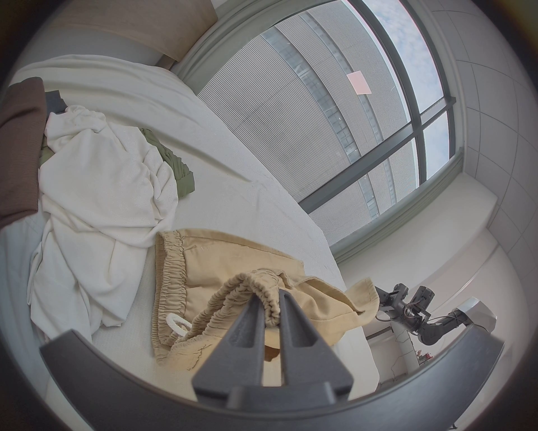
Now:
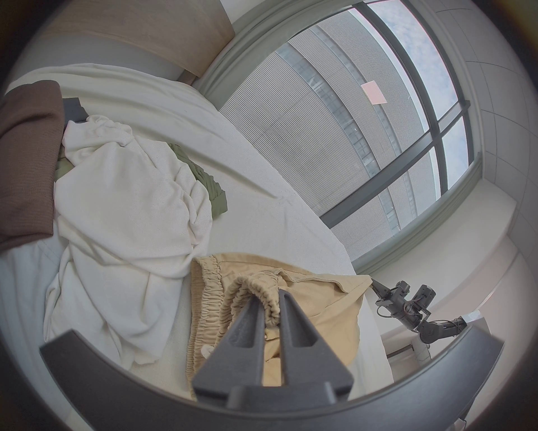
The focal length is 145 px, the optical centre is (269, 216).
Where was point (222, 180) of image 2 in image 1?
[192, 163]
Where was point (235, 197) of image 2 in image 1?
[205, 179]
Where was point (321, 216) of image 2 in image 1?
[300, 202]
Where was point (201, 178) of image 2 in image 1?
[169, 159]
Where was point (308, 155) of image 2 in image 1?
[286, 141]
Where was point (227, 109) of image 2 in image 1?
[206, 93]
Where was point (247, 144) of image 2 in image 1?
[223, 129]
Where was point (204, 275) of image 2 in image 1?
[166, 246]
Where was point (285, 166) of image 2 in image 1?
[264, 152]
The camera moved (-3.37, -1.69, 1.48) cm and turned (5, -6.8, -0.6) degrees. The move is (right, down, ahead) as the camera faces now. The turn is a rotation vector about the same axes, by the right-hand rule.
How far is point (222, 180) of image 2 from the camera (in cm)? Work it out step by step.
Same point in image 1: (192, 163)
Lens distortion: too large to triangulate
Depth ≈ 33.7 cm
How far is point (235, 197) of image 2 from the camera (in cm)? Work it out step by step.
Same point in image 1: (205, 179)
Lens distortion: small
With the camera's turn undone = (205, 179) rotated by (-5, 6.8, 0.6) degrees = (226, 193)
Disparity in x = 226 − 235 = -9 px, too small to triangulate
Depth ≈ 34.0 cm
